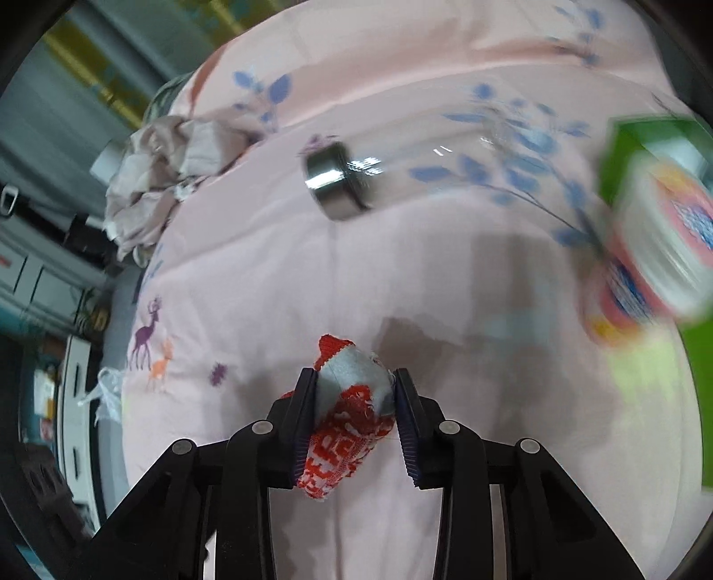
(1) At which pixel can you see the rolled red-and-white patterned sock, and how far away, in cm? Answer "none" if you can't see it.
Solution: column 351, row 401, 10cm
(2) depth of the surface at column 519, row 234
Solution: 17cm
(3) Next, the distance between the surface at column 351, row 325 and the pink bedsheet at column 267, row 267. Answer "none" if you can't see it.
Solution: 11cm
